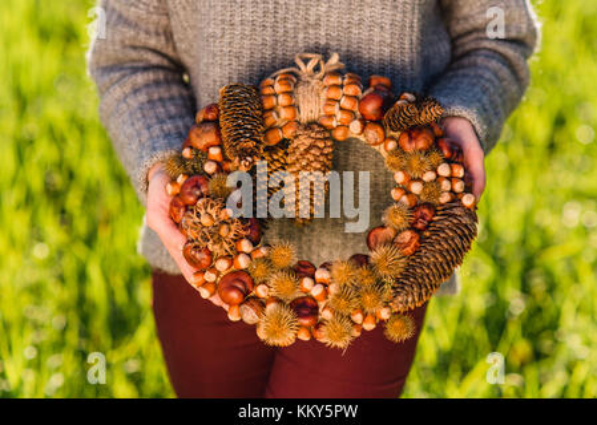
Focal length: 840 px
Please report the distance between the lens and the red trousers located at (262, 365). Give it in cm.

107.7 centimetres from the camera.

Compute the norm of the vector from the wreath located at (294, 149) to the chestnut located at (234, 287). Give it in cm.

16.0 centimetres or so.

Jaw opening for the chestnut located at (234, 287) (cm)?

It's about 3.6 centimetres across.

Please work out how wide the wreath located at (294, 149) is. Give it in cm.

I'd put it at 31.8 centimetres.

